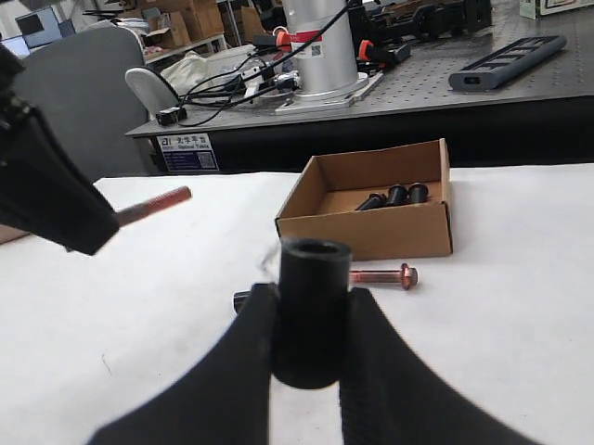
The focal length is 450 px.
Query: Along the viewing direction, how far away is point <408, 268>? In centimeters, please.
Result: Looks like 34.3 centimeters.
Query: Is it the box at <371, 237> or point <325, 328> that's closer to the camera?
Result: It looks like point <325, 328> is nearer.
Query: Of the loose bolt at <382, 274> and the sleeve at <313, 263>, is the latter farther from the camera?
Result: no
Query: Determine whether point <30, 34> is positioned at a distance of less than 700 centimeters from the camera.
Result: yes
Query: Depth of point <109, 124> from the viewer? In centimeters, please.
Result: It's roughly 114.7 centimeters from the lens.
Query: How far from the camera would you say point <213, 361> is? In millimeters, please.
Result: Around 81 millimeters.
